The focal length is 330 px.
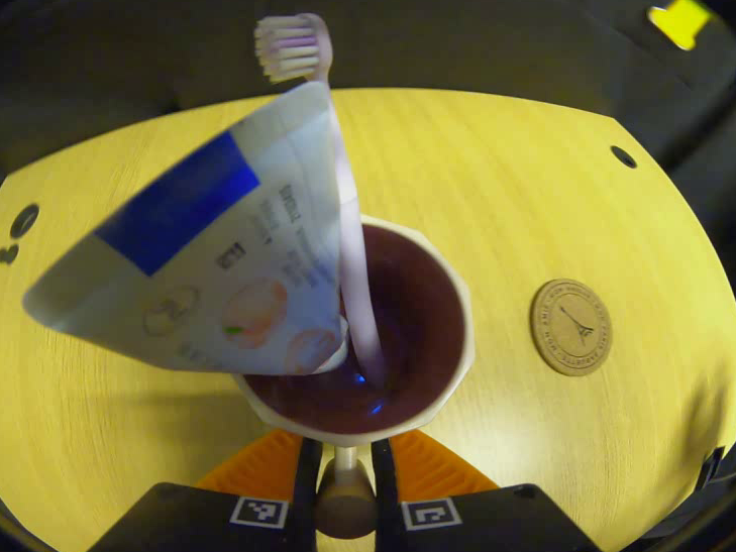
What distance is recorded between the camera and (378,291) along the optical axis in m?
0.14

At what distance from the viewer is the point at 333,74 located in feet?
0.94

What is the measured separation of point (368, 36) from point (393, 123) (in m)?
0.11

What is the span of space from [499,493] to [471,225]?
23.4 centimetres

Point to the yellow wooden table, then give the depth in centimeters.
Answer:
[110, 390], 16.5 centimeters

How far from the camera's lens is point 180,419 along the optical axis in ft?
0.55

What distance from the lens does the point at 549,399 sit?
206 mm

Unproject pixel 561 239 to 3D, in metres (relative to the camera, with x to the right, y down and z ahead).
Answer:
(0.187, -0.040, 0.271)

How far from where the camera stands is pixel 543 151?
1.070 feet

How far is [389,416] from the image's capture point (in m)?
0.10

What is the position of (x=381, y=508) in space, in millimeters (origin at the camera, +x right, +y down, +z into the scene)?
(5, 72, 67)

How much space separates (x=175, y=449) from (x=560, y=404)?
285mm

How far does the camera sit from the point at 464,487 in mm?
75

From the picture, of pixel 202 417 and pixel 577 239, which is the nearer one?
pixel 202 417

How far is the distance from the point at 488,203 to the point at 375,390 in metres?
0.22

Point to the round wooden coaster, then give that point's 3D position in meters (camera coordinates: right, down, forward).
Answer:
(570, 327), at (0.172, 0.048, 0.232)

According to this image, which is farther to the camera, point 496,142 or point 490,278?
point 496,142

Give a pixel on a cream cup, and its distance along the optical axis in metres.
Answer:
(457,350), 0.100 metres

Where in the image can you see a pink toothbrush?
[293, 48]

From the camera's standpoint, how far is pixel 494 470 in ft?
0.59

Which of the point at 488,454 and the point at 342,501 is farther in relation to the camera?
the point at 488,454
